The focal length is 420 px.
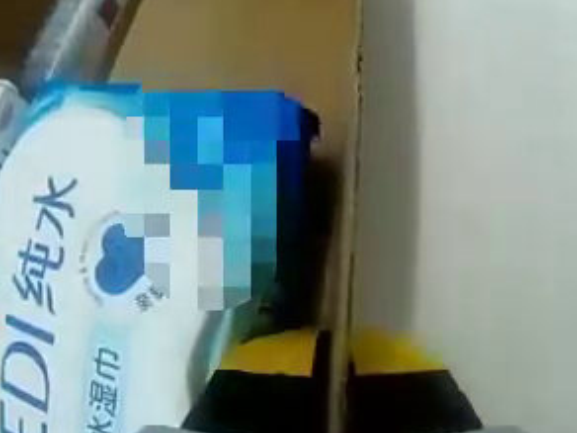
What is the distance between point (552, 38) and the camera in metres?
0.154

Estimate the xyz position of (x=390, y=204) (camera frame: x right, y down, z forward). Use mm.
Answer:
(36, -4, 146)

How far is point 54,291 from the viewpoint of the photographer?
0.088 meters

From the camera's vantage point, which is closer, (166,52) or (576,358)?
(576,358)

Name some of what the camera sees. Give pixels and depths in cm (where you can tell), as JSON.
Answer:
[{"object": "white table", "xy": [558, 161], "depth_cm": 14.1}, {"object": "cardboard box", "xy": [350, 22]}, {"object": "bottle", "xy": [93, 2], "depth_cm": 15.7}]

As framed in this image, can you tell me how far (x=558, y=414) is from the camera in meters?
0.118

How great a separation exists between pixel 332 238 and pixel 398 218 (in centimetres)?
2.6

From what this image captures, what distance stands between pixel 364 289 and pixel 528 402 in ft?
0.248

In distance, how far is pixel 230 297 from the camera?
90 mm

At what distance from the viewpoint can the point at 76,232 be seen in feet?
0.299

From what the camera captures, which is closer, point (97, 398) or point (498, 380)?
point (97, 398)

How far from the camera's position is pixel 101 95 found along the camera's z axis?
4.43 inches

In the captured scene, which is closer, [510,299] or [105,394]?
[105,394]

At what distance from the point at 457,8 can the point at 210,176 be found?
0.145 metres

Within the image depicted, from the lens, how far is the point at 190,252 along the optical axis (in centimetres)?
8.8

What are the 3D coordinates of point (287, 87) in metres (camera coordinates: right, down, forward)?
(-0.001, -0.051, 0.159)

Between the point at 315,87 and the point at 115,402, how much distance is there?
130 millimetres

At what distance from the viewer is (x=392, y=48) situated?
0.531 feet
